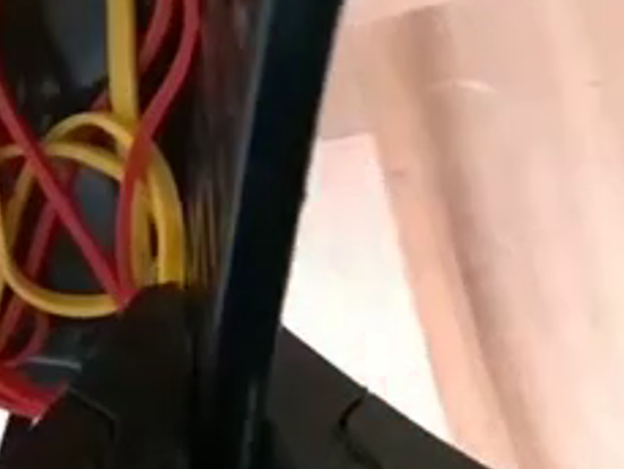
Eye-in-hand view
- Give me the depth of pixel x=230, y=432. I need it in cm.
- approximately 7.3 cm
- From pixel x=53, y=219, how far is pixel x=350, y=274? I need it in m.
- approximately 0.093 m
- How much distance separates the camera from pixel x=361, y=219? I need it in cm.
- approximately 23.8 cm
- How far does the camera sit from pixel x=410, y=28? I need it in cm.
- approximately 21.8 cm
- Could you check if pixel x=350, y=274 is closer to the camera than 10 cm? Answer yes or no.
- no
